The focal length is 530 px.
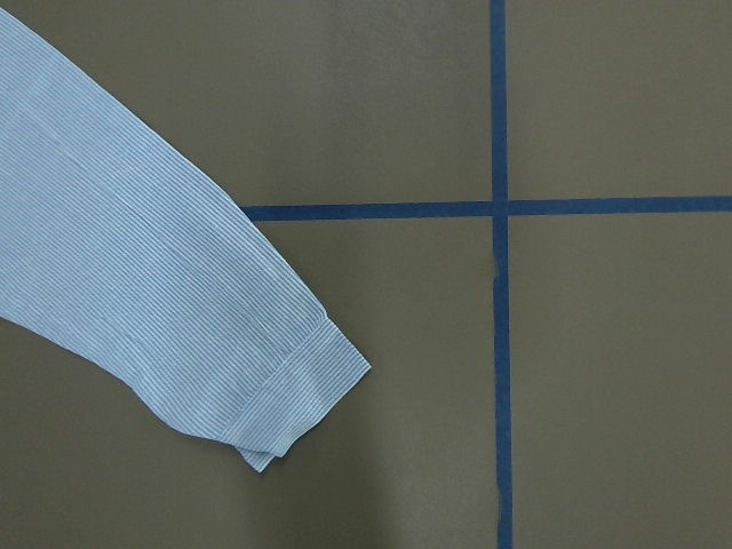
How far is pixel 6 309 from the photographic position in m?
0.368

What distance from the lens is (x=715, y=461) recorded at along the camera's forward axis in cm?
33.7

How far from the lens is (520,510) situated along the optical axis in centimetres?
34.3

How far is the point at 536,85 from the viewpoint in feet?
1.140

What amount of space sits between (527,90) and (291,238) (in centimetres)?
18.5

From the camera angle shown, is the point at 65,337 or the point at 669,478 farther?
the point at 65,337

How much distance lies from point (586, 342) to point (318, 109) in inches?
9.23

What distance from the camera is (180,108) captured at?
36.3 centimetres

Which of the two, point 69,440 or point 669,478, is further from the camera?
point 69,440

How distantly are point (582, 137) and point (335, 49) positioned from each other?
17.4 cm

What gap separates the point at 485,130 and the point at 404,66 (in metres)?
0.069

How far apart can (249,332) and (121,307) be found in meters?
0.091

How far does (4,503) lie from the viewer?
1.196 ft

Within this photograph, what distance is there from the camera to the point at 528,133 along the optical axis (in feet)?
1.139

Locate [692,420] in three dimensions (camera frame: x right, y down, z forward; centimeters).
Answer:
(20.8, 9.5, 33.8)

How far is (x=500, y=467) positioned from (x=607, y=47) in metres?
0.283

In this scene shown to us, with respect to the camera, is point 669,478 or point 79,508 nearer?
point 669,478

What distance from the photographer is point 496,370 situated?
0.346m

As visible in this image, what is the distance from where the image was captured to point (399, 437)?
350 millimetres

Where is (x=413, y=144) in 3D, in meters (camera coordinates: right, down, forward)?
(0.031, -0.085, 0.352)

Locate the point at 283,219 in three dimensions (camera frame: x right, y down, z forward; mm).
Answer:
(-57, -36, 357)
